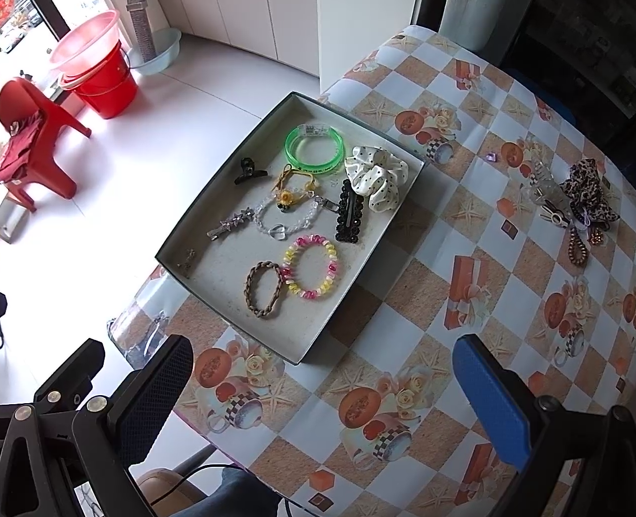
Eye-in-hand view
Camera distance of point (121, 52)? 96.2 cm
please estimate depth for point (206, 489) 75.7 cm
distance from camera to point (336, 455)? 30.6 cm
Which one is closer up, point (523, 391) or point (217, 186)? Point (523, 391)
What's the camera depth reading for point (229, 351)? 34.3 cm
Does point (528, 199) lie beyond 80 cm of the camera? (Y/N) N
